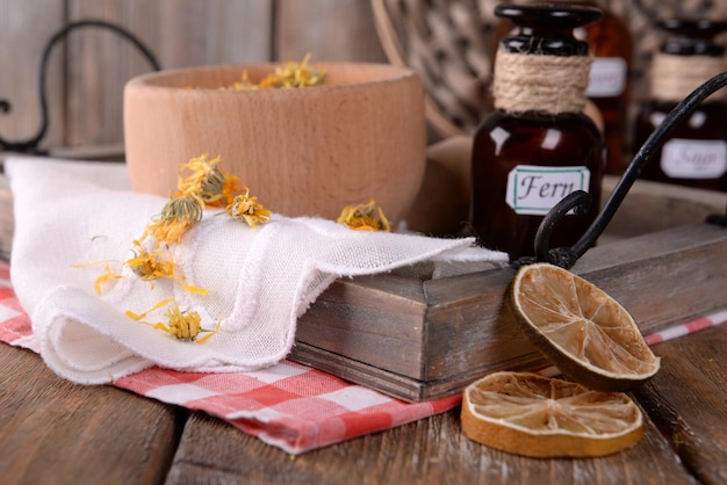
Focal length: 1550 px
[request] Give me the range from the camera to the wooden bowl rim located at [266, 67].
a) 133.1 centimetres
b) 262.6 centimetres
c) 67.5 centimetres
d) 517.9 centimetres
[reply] c
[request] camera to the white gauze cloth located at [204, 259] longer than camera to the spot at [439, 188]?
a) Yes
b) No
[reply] b
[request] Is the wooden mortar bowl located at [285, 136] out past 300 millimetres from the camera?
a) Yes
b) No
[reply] a
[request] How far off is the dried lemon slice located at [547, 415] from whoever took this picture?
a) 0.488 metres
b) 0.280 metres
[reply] a
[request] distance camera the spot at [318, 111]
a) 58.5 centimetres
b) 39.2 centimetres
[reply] a
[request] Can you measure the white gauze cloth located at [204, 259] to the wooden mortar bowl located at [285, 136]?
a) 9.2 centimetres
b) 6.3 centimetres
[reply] b
